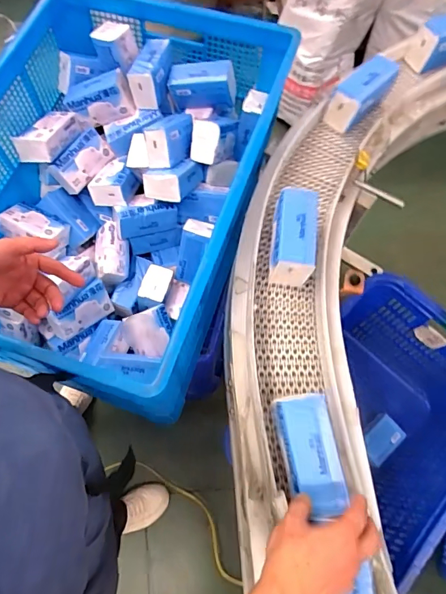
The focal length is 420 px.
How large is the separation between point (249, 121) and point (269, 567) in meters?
0.858

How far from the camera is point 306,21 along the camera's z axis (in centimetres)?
156.1

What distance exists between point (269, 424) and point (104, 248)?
1.852 ft

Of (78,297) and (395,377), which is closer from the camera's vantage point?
(78,297)

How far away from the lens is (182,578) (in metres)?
1.167

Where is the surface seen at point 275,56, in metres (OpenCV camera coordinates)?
(0.106, -0.520, 0.907)

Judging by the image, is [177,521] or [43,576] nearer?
[43,576]

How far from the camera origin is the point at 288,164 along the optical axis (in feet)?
2.733

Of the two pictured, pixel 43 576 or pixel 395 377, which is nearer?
pixel 43 576

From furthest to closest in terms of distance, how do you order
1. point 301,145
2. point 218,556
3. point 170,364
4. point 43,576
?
point 218,556
point 301,145
point 170,364
point 43,576

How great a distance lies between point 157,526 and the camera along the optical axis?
1246mm

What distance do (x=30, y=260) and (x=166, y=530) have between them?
1032mm

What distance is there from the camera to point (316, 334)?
0.711m

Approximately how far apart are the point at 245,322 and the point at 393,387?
0.906 m

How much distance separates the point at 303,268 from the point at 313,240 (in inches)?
1.83

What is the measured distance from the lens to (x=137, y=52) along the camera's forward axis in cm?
91.7

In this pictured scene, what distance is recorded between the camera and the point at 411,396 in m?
1.387

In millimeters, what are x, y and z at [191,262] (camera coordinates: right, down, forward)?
(-77, -80, 941)

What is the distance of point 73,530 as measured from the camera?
430mm

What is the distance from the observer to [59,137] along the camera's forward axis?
87.9 centimetres

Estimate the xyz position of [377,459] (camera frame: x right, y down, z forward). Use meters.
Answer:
(0.456, 0.490, 1.361)

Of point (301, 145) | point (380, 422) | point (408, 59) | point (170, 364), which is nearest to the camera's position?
point (170, 364)

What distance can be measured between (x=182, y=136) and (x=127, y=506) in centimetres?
100.5
